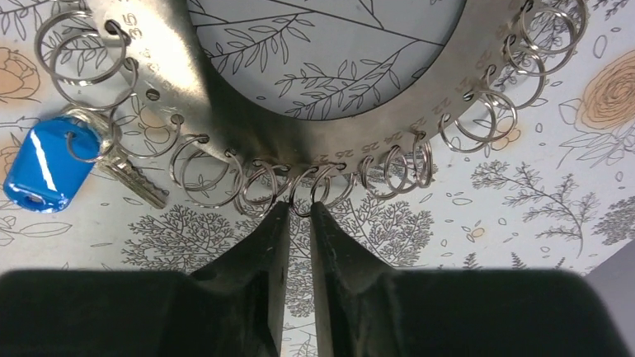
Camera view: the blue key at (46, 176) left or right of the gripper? The blue key at (46, 176)? left.
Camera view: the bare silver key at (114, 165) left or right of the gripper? The bare silver key at (114, 165)? left.
